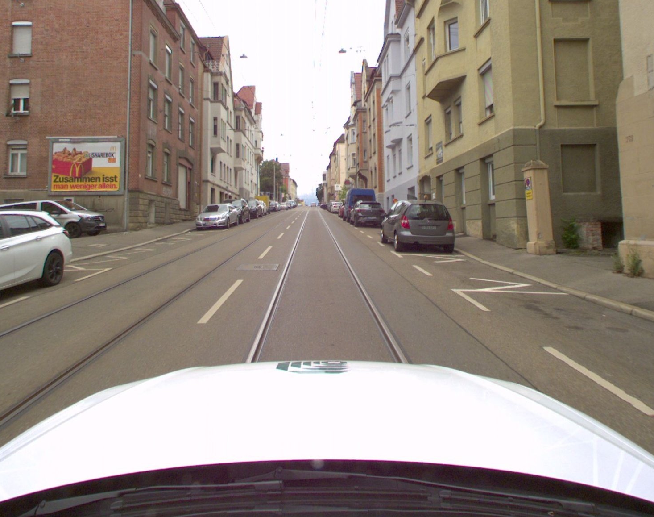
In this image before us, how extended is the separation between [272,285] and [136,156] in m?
17.2

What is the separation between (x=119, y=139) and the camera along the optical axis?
70.0ft

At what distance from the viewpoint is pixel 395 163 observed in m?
31.6

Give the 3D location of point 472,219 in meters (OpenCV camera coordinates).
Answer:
(5.40, -1.51, 16.53)

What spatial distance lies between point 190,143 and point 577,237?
25693 millimetres

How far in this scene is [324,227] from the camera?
24.4 metres

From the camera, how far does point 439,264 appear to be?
10.9 m

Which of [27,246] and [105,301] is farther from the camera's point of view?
[27,246]

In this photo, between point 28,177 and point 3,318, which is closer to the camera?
point 3,318

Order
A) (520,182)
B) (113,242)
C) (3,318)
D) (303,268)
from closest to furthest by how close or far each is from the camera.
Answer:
(3,318)
(303,268)
(520,182)
(113,242)

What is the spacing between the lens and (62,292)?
7.33 metres

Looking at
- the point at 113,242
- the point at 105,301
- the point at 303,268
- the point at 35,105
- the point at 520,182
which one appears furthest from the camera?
the point at 35,105

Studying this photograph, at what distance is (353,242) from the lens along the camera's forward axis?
51.9 feet

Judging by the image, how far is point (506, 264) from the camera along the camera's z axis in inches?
425

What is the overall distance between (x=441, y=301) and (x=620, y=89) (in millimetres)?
5796

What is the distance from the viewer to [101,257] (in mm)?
12499

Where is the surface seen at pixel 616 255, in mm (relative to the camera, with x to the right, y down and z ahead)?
(5614, -101, 8815)

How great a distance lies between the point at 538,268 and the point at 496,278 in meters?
1.51

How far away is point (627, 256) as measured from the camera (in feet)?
27.9

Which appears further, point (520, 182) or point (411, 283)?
point (520, 182)

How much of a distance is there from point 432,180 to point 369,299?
16.0 meters

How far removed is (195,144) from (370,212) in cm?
1558

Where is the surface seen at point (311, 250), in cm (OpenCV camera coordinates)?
(-53, -27, 1322)
